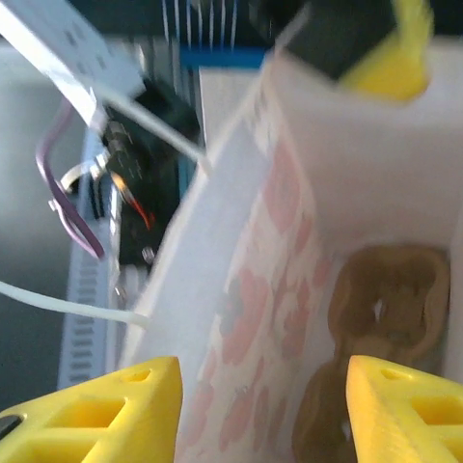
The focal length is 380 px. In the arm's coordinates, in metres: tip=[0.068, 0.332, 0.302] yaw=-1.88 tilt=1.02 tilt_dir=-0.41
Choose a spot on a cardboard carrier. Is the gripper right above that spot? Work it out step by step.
Cardboard carrier: pixel (388, 309)
Going straight down, the gripper lands at: (212, 440)
Error right in the image ≈ 0.159 m
Error up in the image ≈ 0.108 m
Image right, in the arm's axes = (cos(yaw), sin(yaw)) = (cos(-1.88), sin(-1.88)) = (-0.304, -0.953)
Image up, in the arm's axes = (-sin(yaw), cos(yaw)) = (0.953, -0.304)
Move = error right · image right + error up · image up = 0.159 · (-0.304, -0.953) + 0.108 · (0.953, -0.304) = (0.055, -0.184) m
New position = tip + move = (0.068, 0.332) + (0.055, -0.184) = (0.123, 0.148) m
Distance to move = √(0.055² + (-0.184)²) = 0.192 m
Lined up (within 0.02 m)? 0.192 ≥ 0.02, so no
